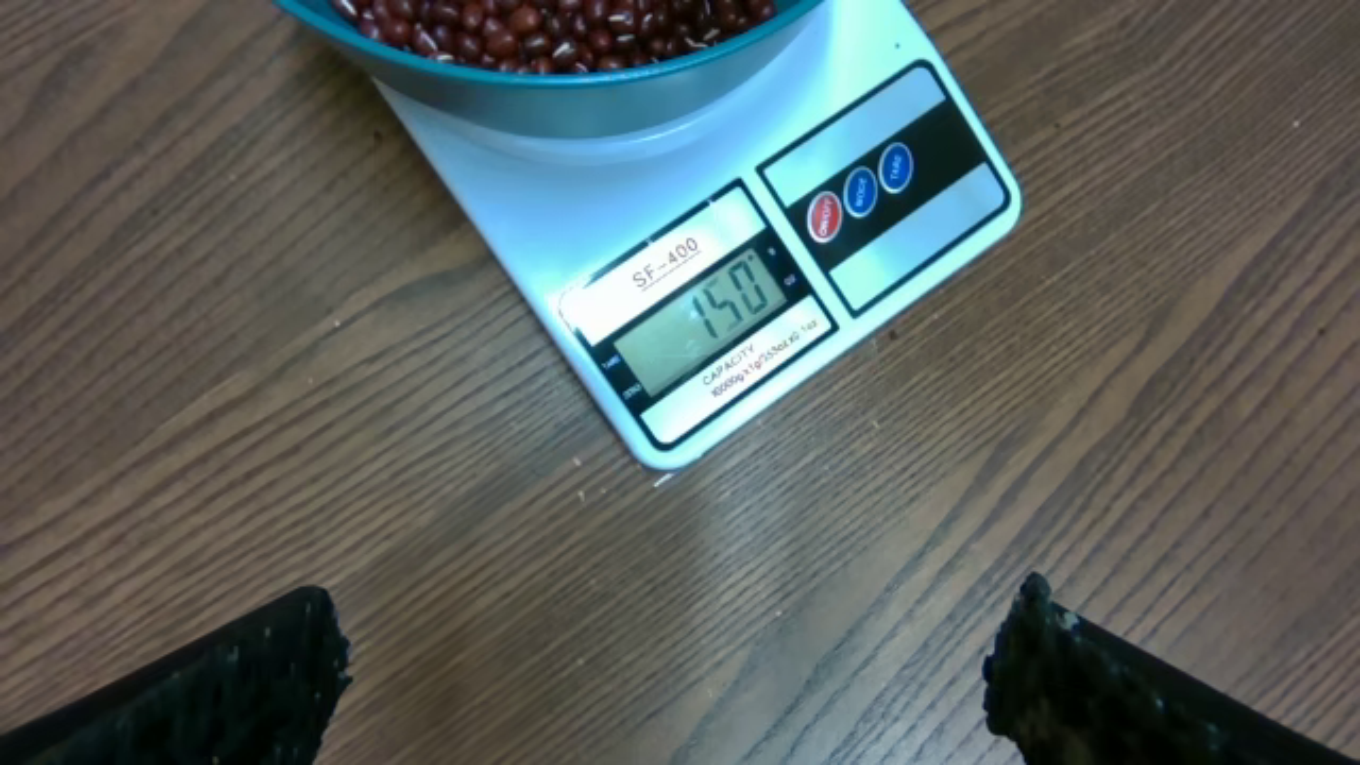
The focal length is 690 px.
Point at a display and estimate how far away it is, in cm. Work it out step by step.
Pixel: (729, 300)
Endpoints: (632, 368), (770, 273)
Span in the image = sqrt((770 - 632)**2 + (368 - 273)**2) = 168 px
Actual span ~ 5.1 cm
Depth = focal length * actual span / span in the image = 690 * 5.1 / 168 = 20.9 cm
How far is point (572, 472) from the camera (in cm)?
21.9
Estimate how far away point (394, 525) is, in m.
0.213
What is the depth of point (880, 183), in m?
0.217
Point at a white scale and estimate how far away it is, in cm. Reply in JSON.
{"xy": [715, 243], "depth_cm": 20.9}
